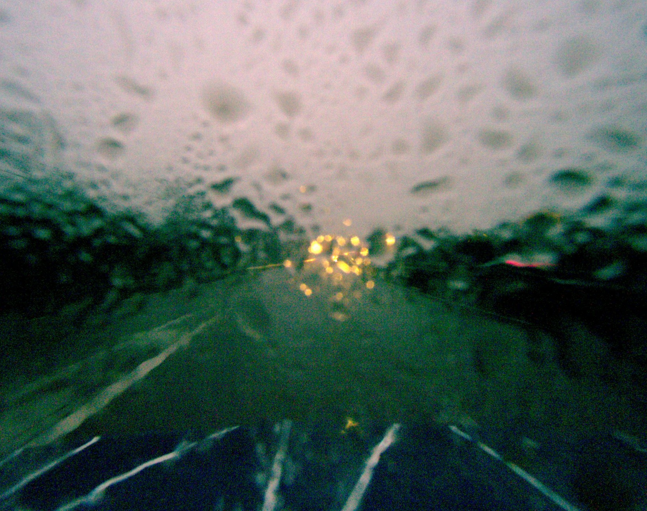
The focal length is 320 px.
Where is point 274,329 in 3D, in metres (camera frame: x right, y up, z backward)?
(-1.22, -1.77, -7.59)

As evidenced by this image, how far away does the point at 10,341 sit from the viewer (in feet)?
21.4

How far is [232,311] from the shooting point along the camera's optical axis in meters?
10.2

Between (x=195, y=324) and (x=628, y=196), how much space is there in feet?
104

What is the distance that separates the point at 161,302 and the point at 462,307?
11.1m

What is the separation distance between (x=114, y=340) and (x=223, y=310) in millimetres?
4120

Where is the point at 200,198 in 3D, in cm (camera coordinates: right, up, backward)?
(-2163, 992, -5420)

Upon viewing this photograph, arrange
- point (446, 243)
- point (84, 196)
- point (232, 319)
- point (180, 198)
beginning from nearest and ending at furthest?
point (232, 319)
point (84, 196)
point (446, 243)
point (180, 198)

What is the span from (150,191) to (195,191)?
779 cm

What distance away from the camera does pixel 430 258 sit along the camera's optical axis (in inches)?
2461

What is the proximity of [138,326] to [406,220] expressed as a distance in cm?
768

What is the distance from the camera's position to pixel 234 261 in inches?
1782

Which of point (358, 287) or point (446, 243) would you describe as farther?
point (446, 243)

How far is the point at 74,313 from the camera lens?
10.2 metres

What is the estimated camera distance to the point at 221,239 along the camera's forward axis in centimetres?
4070

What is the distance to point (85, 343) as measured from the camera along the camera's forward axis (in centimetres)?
630

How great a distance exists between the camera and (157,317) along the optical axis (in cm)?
930

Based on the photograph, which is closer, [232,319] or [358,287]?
[232,319]

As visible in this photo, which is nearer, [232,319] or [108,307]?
[232,319]

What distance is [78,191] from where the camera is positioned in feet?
51.0

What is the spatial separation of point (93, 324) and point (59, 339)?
1.76 metres

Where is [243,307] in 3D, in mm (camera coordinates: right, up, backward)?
(-2864, -1805, -10998)

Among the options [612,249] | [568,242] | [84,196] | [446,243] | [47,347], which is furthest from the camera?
[446,243]
